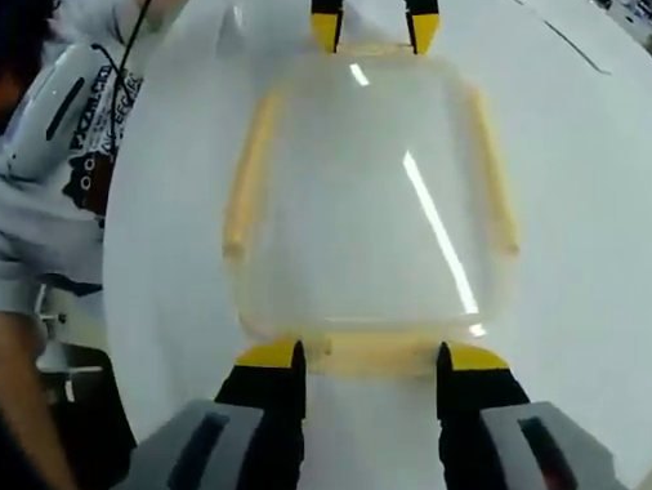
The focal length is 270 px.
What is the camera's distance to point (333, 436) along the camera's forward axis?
11.0 cm

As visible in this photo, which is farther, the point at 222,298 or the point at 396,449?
the point at 222,298

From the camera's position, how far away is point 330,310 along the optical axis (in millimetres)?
129

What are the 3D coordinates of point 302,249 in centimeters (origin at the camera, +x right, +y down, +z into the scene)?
(-1.2, 0.2, 14.0)

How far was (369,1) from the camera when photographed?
22.0 centimetres

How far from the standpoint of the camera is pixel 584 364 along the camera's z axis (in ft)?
0.302

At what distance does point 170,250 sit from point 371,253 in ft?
0.408

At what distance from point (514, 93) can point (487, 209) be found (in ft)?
0.390

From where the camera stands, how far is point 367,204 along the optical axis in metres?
0.142

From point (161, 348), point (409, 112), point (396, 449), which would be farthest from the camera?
point (409, 112)

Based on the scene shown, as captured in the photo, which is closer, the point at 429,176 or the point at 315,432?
the point at 315,432

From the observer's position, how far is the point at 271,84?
185mm

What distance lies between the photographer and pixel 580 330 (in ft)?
0.325

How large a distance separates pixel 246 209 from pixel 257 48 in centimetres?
17.9

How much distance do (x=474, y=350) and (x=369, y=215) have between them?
8.4 cm

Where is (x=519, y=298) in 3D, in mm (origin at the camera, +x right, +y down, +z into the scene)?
(99, 30, 113)

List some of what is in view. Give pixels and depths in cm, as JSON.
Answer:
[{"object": "translucent lid", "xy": [369, 190], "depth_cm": 14.4}, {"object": "pale yellow end latch", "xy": [369, 355], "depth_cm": 12.0}]

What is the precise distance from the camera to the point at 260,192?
15.5 centimetres
